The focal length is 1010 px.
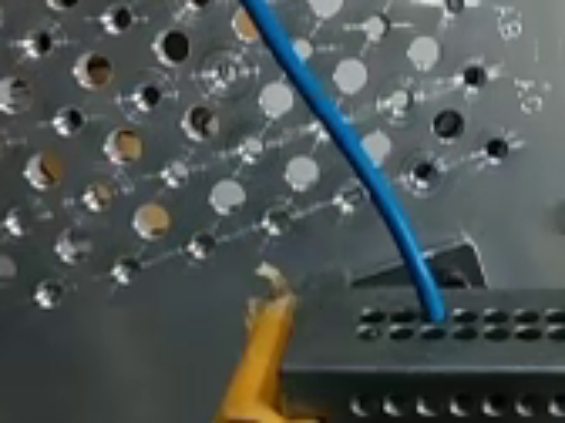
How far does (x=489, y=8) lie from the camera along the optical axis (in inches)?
9.96

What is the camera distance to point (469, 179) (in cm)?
26.1

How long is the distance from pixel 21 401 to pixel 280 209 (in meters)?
0.083

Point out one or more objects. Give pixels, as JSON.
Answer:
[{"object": "grey connector", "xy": [472, 354]}, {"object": "cable", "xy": [287, 55]}]

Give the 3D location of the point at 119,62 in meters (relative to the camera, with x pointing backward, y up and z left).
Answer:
(-0.260, 0.037, 0.040)

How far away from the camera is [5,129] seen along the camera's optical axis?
26.5cm

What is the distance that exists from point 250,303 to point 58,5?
8.8 cm

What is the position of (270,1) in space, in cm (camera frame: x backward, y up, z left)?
(-25.5, 5.2, 0.3)

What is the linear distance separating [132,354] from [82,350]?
0.013 meters

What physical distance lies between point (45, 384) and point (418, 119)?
0.119m

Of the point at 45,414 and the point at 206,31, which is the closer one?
the point at 206,31

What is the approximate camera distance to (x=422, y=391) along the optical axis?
0.110 metres

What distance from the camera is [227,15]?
257mm

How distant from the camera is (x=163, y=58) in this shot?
260 millimetres

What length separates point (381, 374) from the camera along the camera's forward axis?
0.110m

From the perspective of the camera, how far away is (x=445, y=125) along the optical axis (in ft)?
0.858
